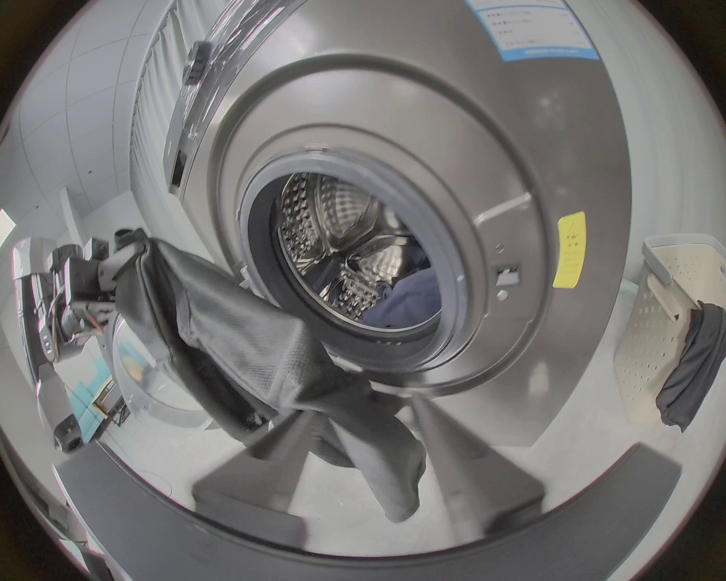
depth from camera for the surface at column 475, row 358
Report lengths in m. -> 0.200 meters
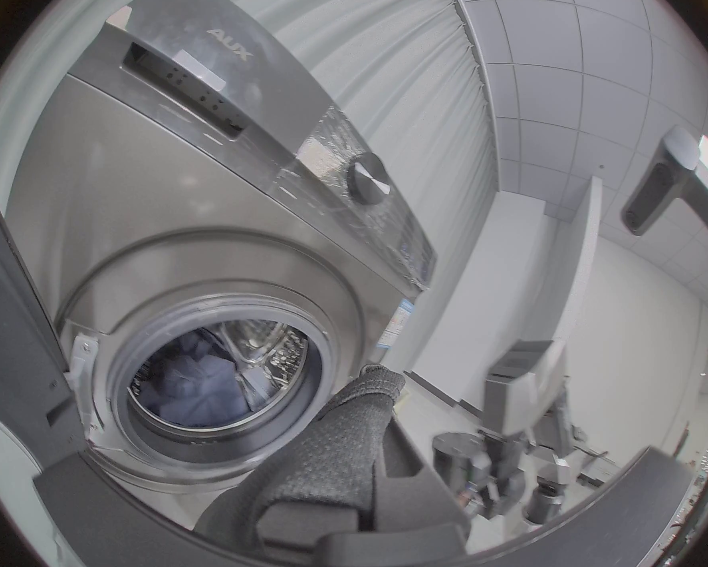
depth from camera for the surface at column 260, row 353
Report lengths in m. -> 0.587 meters
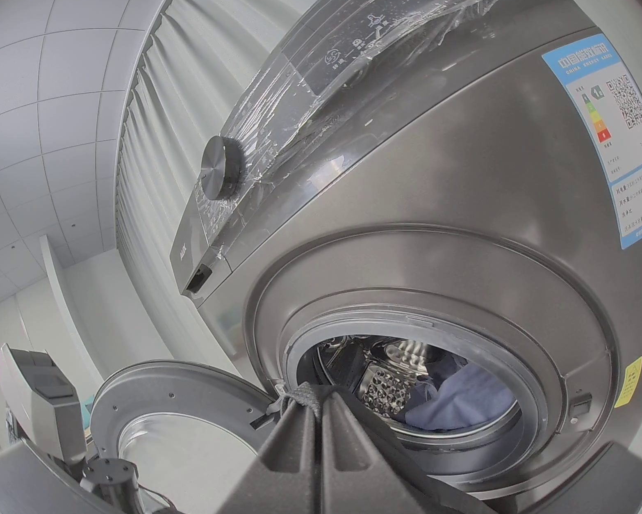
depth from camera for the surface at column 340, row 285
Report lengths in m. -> 0.178 meters
